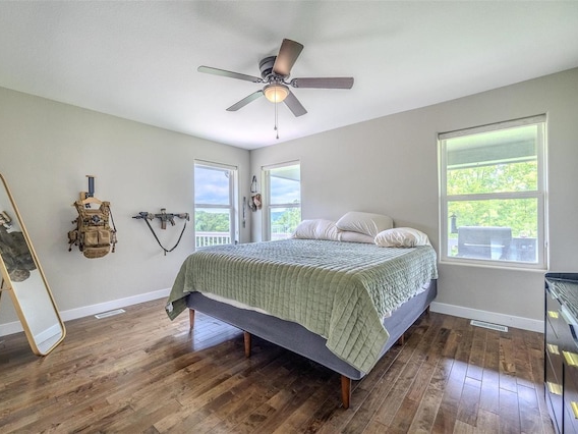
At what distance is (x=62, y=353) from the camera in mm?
2072

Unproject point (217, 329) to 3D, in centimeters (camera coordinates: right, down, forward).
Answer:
(-74, 116, 256)

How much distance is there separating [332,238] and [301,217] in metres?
0.91

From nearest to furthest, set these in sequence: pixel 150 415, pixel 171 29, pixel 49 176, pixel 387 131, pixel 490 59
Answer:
pixel 150 415 < pixel 171 29 < pixel 490 59 < pixel 49 176 < pixel 387 131

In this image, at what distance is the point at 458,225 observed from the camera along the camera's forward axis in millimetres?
2983

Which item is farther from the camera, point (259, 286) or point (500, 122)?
point (500, 122)

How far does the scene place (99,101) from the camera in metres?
2.73

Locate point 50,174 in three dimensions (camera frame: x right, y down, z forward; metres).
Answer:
(-2.62, -0.46, 2.66)

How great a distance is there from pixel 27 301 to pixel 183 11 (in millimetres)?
2651

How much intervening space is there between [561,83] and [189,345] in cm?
416

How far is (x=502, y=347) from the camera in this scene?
221 cm

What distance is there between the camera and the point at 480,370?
6.21ft

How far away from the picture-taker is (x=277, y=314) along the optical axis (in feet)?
5.66

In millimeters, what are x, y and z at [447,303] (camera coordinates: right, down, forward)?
(1818, 992, 2952)

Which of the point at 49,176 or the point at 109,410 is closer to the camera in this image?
the point at 109,410

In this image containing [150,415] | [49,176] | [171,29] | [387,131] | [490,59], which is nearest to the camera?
[150,415]

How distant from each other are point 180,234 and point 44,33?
8.68 feet

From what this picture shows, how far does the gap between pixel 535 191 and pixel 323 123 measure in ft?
8.13

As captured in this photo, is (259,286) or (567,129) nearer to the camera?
(259,286)

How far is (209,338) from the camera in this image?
7.74ft

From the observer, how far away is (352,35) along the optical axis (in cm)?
181

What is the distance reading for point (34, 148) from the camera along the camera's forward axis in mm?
2560

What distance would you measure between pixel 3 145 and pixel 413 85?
13.5 feet
